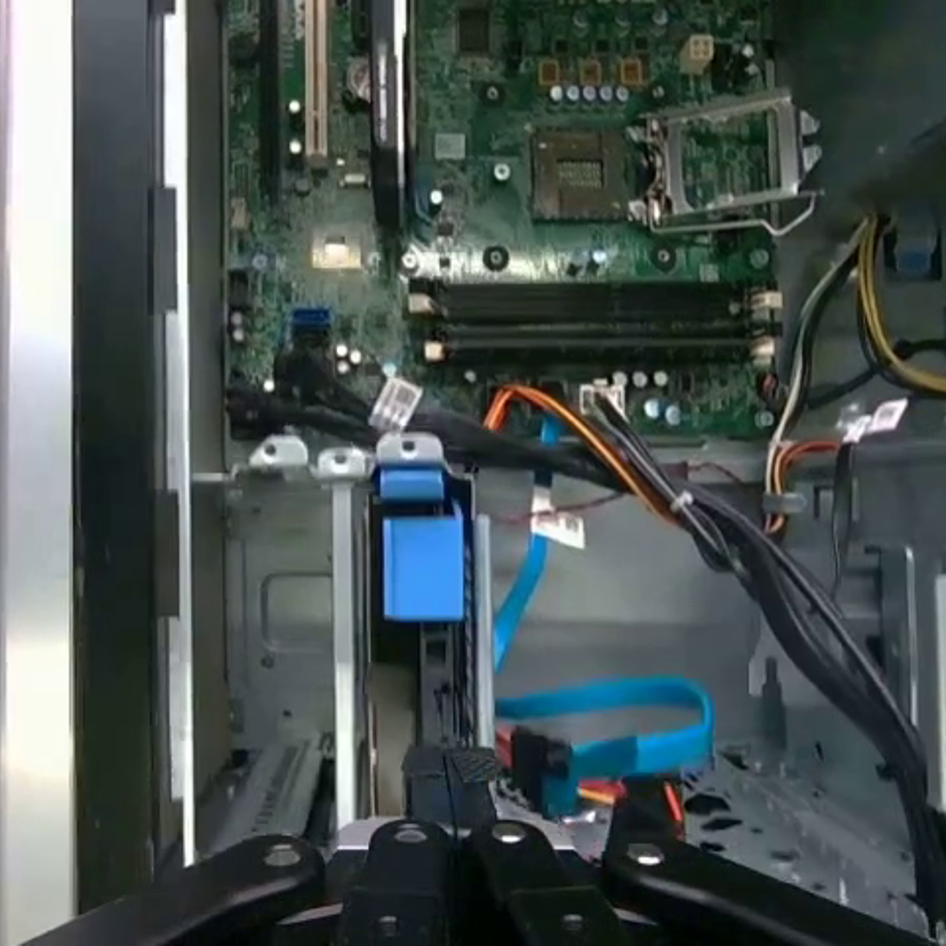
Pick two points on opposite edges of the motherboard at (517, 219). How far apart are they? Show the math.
True span ≈ 23.5 cm
Endpoints: (227, 219), (767, 219)
Span in pixels = 767 - 227 = 540 px
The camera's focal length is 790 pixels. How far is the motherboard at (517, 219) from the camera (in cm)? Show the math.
Distance = focal length * true span / span in pixels = 790 * 23.5 / 540 = 34.4 cm
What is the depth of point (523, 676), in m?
0.36
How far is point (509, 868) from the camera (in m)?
0.11
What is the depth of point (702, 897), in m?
0.10
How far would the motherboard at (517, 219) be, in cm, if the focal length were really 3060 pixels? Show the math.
Distance = focal length * true span / span in pixels = 3060 * 23.5 / 540 = 133.2 cm
